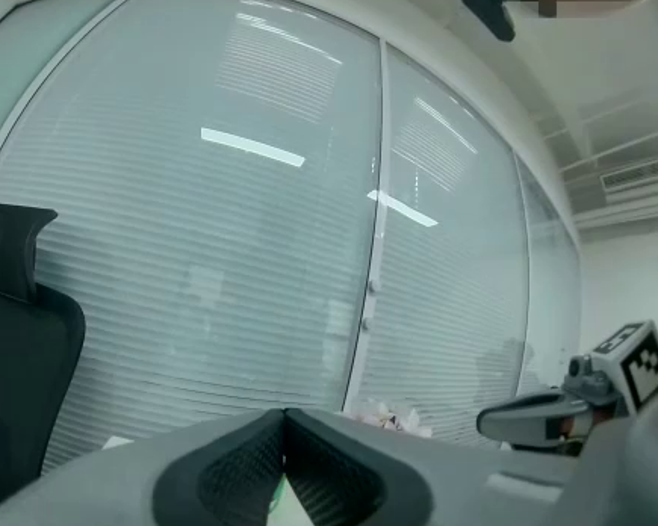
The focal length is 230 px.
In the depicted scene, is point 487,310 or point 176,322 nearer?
point 176,322

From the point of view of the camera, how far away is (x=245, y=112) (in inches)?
20.81

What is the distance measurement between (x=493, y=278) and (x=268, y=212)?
94.3cm

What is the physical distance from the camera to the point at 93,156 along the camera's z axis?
1.123ft

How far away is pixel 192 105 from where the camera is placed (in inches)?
18.47

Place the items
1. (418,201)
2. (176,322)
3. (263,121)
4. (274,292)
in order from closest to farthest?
(176,322), (274,292), (263,121), (418,201)

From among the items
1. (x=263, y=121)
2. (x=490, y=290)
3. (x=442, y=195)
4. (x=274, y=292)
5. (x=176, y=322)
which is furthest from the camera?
(x=490, y=290)

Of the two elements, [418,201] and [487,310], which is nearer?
[418,201]

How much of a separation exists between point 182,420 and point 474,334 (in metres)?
0.970

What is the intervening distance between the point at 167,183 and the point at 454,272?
0.878m

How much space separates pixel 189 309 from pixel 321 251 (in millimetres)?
324

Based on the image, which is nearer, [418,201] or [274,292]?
[274,292]

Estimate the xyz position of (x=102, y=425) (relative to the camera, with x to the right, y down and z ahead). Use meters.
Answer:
(-0.466, 0.327, 0.254)

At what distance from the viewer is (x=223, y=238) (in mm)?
454

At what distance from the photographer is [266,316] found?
468 mm

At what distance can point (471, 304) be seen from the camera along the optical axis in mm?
797

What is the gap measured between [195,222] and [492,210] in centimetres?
118.5

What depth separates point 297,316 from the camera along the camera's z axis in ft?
1.635

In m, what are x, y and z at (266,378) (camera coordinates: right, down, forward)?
(-0.131, 0.252, 0.442)

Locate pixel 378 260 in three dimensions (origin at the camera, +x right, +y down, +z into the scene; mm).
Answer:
(131, -7, 609)

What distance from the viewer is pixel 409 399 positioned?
605 millimetres

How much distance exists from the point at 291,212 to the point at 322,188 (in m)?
0.114

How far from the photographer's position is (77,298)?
291 mm
